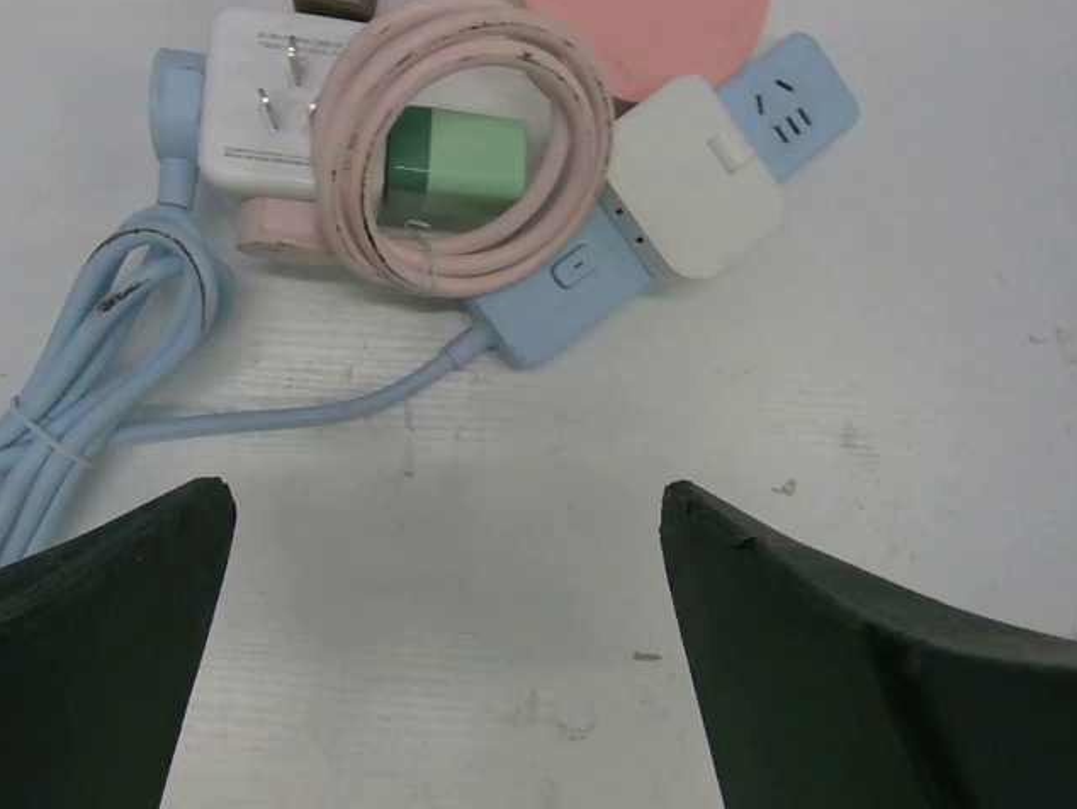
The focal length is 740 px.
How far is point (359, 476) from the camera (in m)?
0.28
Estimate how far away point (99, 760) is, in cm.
9.9
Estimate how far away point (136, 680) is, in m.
0.11
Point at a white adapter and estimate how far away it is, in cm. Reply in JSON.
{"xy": [695, 196], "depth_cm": 26.0}
